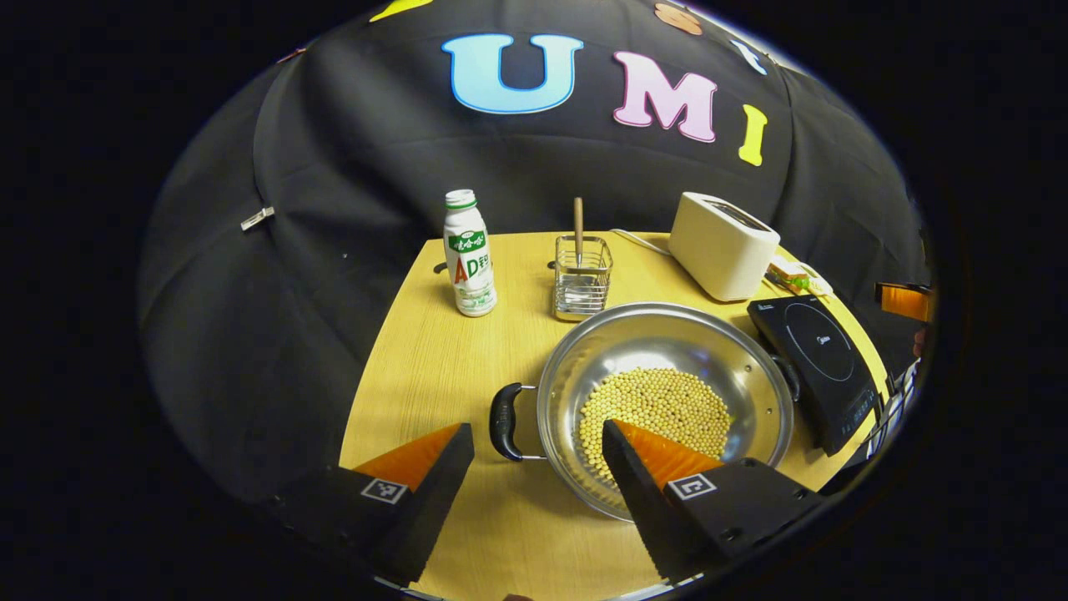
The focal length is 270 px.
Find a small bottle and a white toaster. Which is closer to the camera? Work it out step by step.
Small bottle: at (465, 236), depth: about 30.8 cm
White toaster: at (721, 243), depth: about 37.8 cm
Compare the depths: 30.8 < 37.8
Closer: small bottle
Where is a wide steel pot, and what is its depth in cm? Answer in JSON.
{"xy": [643, 335], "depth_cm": 29.1}
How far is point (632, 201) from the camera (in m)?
0.640
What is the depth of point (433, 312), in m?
0.407
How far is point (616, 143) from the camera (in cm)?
53.1
